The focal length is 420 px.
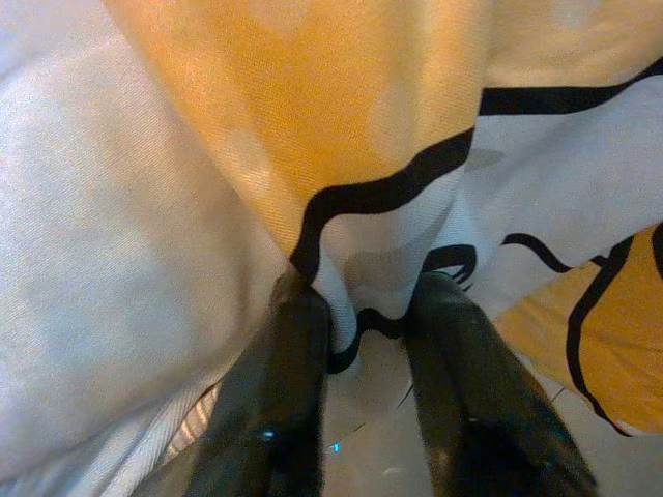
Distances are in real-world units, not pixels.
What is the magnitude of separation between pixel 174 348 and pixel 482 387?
6.7 centimetres

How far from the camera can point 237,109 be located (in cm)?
6.1

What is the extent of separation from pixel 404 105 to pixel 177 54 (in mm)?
33

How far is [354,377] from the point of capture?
98mm

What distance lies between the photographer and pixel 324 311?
71 mm

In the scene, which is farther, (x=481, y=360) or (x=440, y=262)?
(x=440, y=262)

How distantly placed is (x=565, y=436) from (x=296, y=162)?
2.17 inches

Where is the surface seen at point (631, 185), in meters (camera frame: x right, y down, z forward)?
(0.072, -0.016, 0.101)

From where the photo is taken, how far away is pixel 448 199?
70 millimetres

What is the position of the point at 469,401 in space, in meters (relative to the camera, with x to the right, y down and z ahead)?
(0.020, 0.022, 0.062)

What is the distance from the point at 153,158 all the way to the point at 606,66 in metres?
0.09

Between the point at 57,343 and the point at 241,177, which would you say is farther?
the point at 57,343

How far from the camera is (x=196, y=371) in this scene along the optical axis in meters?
0.10

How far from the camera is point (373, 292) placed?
0.08m

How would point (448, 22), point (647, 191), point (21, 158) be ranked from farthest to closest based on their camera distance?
point (647, 191)
point (21, 158)
point (448, 22)

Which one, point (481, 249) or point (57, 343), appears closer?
point (57, 343)

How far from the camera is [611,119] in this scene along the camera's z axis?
3.61 inches

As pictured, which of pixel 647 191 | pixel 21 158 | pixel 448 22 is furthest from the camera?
pixel 647 191

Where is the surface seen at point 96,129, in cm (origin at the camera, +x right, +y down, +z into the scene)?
(-4.6, -2.3, 8.0)

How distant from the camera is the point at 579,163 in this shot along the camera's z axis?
0.321ft

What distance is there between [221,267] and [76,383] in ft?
0.13

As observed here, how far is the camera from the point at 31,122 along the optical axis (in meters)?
0.08

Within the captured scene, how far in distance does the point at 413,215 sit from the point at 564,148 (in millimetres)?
49
